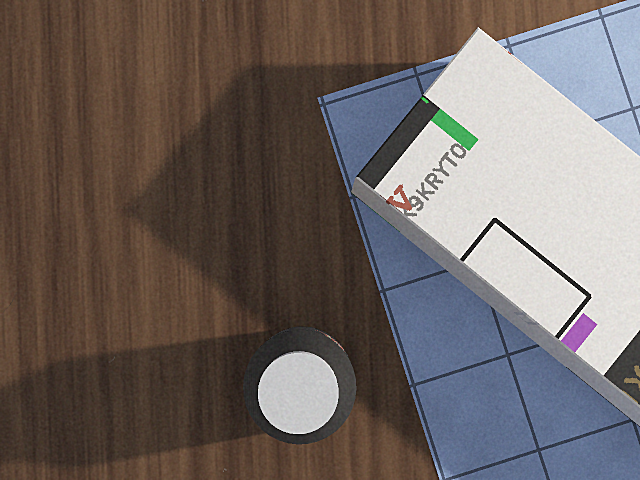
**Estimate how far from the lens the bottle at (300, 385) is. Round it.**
around 16 in

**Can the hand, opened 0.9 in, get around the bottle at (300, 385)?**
no

